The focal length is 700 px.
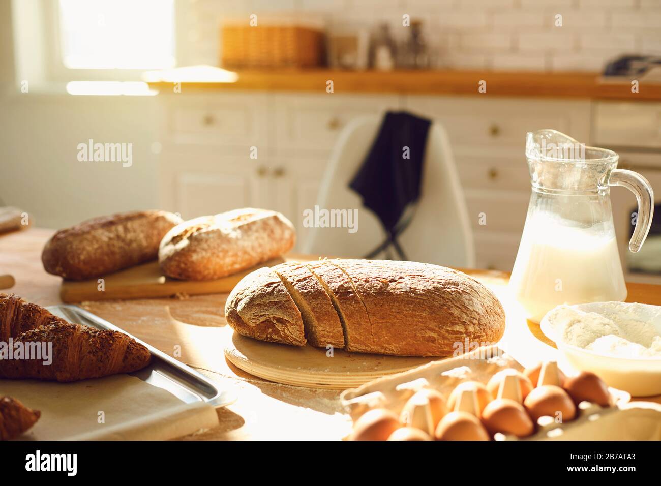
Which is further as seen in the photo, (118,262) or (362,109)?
(362,109)

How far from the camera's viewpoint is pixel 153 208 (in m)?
4.44

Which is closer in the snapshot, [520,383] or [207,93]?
[520,383]

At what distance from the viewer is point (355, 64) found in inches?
130

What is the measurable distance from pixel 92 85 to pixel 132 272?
3.53 m

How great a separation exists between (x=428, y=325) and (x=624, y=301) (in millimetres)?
385

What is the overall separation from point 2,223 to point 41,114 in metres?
3.20

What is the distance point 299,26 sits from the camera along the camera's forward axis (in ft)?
10.6

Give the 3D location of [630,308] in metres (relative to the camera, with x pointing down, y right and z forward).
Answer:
(0.09, 0.39, 0.91)

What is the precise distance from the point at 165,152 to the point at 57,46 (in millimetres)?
1916

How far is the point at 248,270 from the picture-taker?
136 cm

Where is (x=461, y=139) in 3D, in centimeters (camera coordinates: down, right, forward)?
(-41, 52, 277)

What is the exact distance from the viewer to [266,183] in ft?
10.1

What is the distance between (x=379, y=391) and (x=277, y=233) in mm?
738

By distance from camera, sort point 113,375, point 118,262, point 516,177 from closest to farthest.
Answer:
point 113,375 < point 118,262 < point 516,177

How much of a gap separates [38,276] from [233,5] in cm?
270

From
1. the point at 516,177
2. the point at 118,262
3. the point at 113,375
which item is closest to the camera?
the point at 113,375

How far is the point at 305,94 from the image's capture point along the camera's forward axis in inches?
117

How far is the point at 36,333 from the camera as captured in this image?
0.86 meters

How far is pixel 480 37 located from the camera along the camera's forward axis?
331cm

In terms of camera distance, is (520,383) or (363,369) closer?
(520,383)

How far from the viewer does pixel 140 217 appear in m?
1.47

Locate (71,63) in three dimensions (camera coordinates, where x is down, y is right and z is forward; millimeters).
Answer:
(-1191, -1713, 4645)
